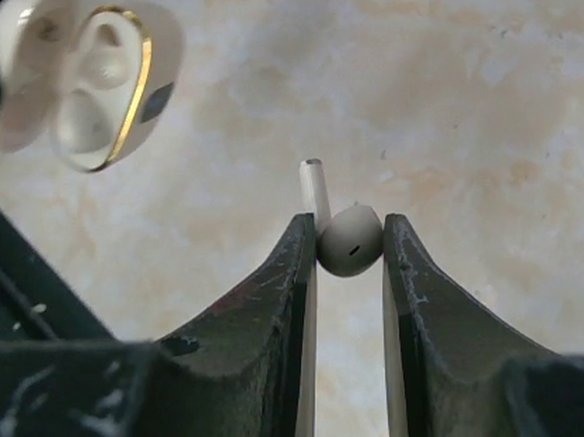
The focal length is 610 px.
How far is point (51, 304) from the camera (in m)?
0.379
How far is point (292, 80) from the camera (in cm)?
35.1
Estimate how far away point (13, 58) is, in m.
0.156
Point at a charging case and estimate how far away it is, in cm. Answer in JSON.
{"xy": [84, 72], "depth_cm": 17.1}
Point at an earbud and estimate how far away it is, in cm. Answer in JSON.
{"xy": [80, 123], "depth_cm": 17.3}
